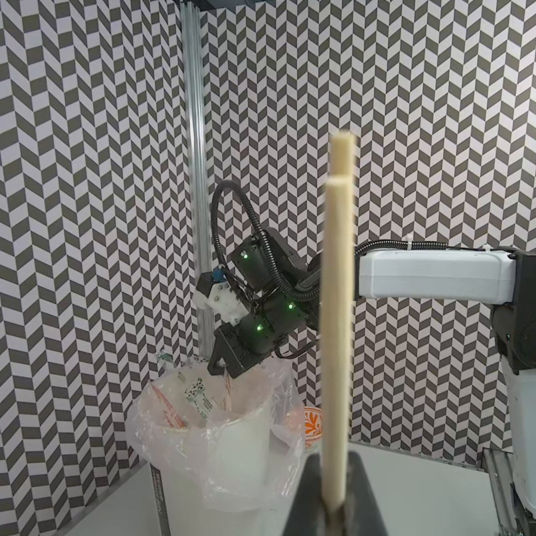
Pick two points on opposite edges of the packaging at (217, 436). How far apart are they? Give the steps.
True size ≈ 23.0 cm
Opposite edges: (128, 442), (303, 432)
Size in pixels = √((303 − 128)² + (442 − 432)²) = 175 px
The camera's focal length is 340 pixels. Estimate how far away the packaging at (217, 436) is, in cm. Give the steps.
Depth = focal length × true size / size in pixels = 340 × 23.0 / 175 = 44.7 cm
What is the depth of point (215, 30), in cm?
75.3
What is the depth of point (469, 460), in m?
0.75
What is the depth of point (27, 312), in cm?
50.8
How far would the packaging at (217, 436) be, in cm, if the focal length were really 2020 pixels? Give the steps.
Depth = focal length × true size / size in pixels = 2020 × 23.0 / 175 = 265.5 cm
